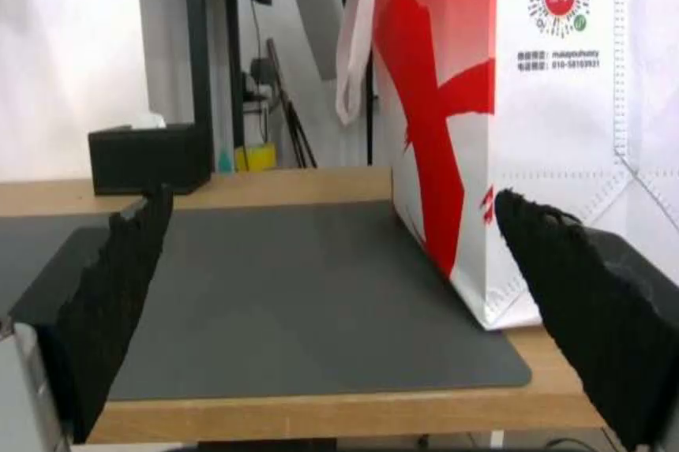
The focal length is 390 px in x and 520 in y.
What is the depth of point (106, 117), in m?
0.883
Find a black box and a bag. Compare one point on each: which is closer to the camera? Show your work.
Black box: pixel (135, 161), depth ~ 71.7 cm
Bag: pixel (493, 15), depth ~ 27.9 cm
Comparison: 27.9 < 71.7
Closer: bag
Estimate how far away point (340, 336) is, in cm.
31.2
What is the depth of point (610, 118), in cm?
27.6
